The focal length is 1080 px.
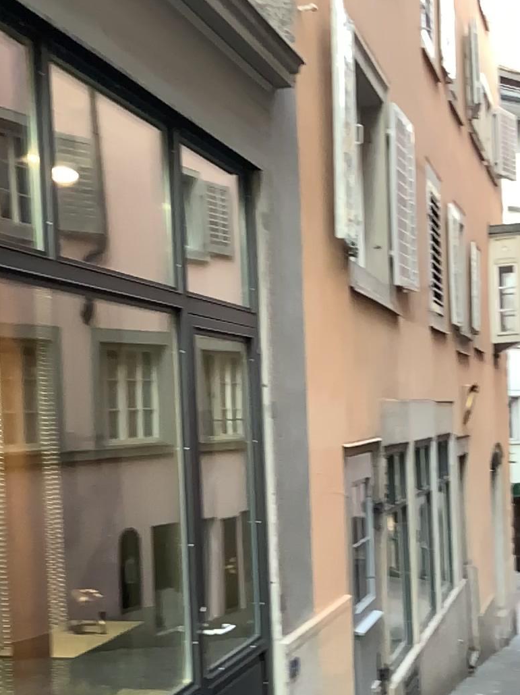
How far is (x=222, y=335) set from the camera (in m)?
4.43

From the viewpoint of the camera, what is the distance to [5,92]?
122 inches

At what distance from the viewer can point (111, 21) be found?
369cm

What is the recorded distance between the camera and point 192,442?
421 cm

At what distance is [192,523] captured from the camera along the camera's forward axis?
419 cm

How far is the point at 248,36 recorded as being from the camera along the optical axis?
4.82m

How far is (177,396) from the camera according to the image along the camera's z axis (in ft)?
13.7

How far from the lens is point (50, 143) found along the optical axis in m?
3.23

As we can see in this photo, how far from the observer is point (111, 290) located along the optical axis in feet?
11.4
